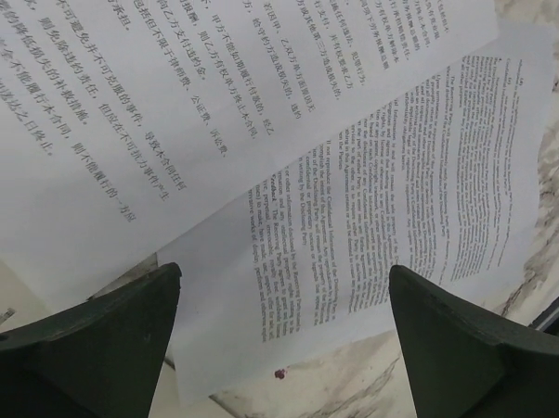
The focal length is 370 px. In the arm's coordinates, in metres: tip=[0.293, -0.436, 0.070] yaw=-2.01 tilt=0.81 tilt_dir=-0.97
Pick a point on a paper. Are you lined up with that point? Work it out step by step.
Paper: at (425, 187)
Going straight down, the gripper lands at: (243, 246)
Gap right in the image ≈ 0.129 m
Gap up in the image ≈ 0.025 m
Image right, in the arm's axes = (cos(yaw), sin(yaw)) = (cos(-2.01), sin(-2.01)) = (-0.425, -0.905)
Image up, in the arm's axes = (-sin(yaw), cos(yaw)) = (0.905, -0.425)
Move = gap right × image right + gap up × image up = 0.129 × (-0.425, -0.905) + 0.025 × (0.905, -0.425) = (-0.032, -0.127) m
New position = tip + move = (0.293, -0.436) + (-0.032, -0.127) = (0.261, -0.563) m
Length of the move = √((-0.032)² + (-0.127)²) = 0.131 m
Lined up (within 0.02 m)? 0.131 ≥ 0.02, so no
